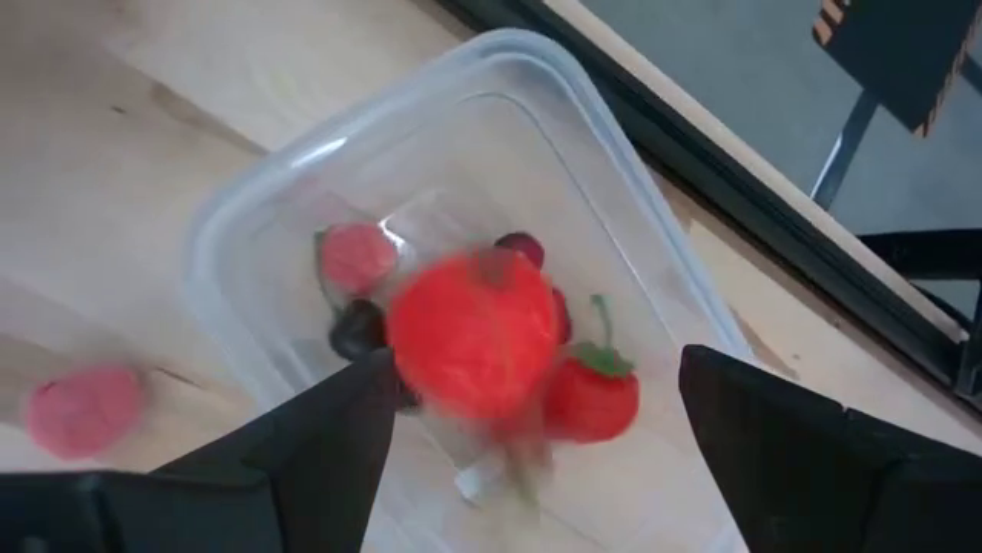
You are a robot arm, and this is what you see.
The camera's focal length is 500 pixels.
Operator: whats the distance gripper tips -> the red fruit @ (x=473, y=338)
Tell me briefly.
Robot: Something like 5.0 centimetres.
